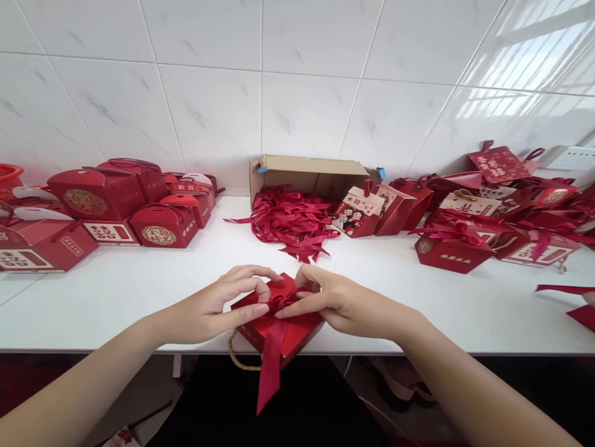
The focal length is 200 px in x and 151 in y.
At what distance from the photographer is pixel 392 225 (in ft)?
1.821

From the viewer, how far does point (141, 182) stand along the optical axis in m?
0.392

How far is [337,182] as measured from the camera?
2.365 feet

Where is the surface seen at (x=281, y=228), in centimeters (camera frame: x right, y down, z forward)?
(-4.3, 1.6, 51.1)

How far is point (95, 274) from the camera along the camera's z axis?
1.161 ft

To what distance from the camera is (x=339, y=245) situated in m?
0.505

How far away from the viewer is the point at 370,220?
514 millimetres

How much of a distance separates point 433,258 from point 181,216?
1.843 feet

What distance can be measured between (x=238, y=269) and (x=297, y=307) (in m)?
0.087

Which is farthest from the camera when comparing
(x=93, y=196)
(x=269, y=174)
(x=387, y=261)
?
(x=269, y=174)

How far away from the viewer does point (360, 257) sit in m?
0.471

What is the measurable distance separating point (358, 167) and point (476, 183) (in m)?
0.346

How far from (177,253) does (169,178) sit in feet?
1.114

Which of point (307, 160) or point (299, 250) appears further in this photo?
point (307, 160)

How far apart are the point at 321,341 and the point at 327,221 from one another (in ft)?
1.174

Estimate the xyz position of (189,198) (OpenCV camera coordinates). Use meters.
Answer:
(-0.258, -0.080, 0.446)

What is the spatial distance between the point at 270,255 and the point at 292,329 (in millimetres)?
241

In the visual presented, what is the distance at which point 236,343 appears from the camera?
26.4 cm

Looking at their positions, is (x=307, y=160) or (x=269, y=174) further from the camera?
(x=269, y=174)

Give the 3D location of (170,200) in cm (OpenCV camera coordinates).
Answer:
(-29.6, -7.3, 43.4)

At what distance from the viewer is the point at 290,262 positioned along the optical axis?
42.0 centimetres

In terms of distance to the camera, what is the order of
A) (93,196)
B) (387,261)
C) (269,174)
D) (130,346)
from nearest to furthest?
(130,346) → (93,196) → (387,261) → (269,174)
